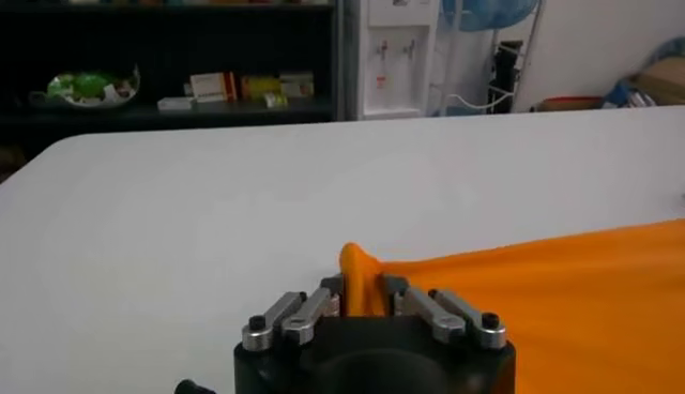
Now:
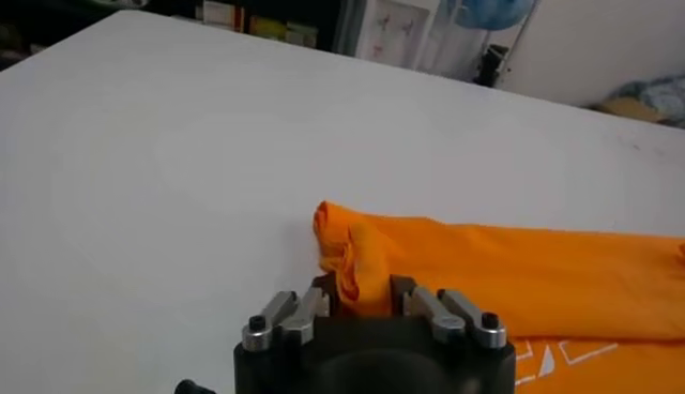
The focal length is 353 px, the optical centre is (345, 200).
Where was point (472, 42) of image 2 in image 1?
[480, 45]
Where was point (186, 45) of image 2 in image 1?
[135, 185]
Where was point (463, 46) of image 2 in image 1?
[471, 51]
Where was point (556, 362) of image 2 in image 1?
out of view
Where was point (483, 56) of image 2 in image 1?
[495, 56]
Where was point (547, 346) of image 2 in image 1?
out of view
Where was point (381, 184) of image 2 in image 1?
out of view
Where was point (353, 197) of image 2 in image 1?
out of view
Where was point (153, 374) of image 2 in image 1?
out of view
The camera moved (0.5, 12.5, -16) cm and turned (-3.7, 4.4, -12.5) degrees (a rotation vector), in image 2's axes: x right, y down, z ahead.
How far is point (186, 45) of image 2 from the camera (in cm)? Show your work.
Match in image 1: (135, 185)
Lens distortion: small
Corrected for the turn = (135, 185) rotated by (3.7, -4.4, 12.5) degrees = (106, 110)
Parallax in x = 106 − 186 = -80 px
Pixels from centre = 106 − 345 = -239 px
Depth = (focal length × move right − pixels from centre × move ahead) ÷ parallax = (353 × 0.5 − (-239) × (-16)) ÷ (-80) = (176.5 − 3824) ÷ (-80) = -3647.5 ÷ (-80) = 45.6 cm
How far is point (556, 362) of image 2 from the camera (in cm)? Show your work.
Match in image 1: out of view, so can't triangulate
Depth ≈ 23.9 cm
